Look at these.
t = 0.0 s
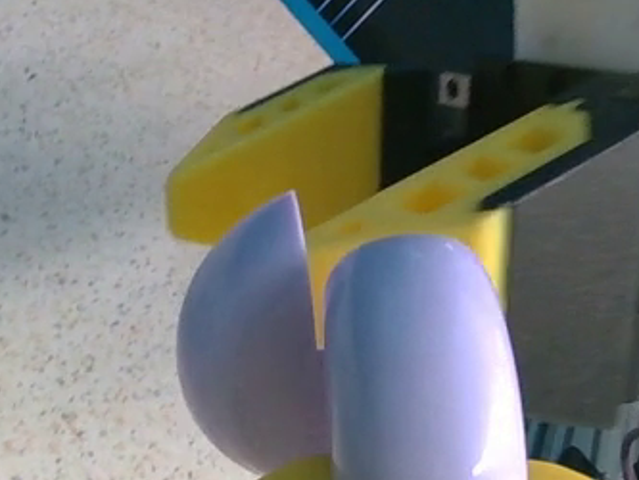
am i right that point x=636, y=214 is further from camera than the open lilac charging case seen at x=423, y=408 Yes.
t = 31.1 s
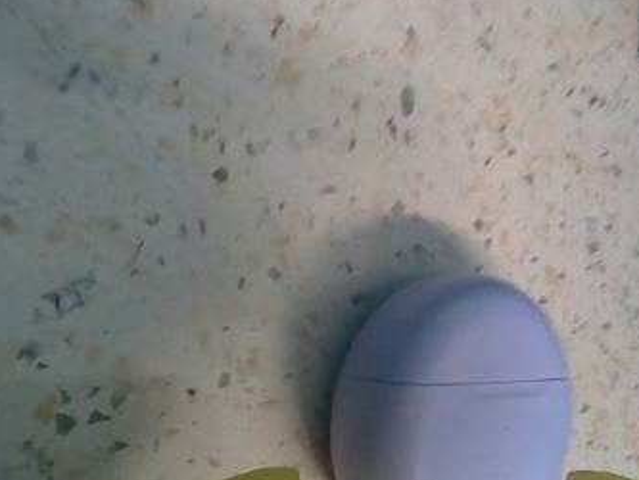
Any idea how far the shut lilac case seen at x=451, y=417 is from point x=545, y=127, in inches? About 3.0 inches.
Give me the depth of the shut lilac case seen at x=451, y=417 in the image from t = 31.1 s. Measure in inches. About 4.5 inches.
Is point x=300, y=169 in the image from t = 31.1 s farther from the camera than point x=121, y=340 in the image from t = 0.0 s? No.
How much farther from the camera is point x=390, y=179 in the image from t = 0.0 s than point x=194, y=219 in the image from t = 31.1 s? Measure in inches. 3.2 inches.
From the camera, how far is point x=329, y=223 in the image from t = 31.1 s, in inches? About 5.0 inches.
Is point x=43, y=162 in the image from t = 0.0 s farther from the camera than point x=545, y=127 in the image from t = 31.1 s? Yes.
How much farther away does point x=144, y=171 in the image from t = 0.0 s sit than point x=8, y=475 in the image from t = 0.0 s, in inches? About 5.7 inches.
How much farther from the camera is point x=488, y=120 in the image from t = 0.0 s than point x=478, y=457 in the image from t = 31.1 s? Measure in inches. 2.7 inches.
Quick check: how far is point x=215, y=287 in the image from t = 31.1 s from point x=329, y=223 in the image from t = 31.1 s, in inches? About 0.9 inches.
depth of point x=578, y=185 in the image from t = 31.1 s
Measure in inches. About 6.6 inches.
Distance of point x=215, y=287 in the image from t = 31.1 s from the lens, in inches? About 4.5 inches.
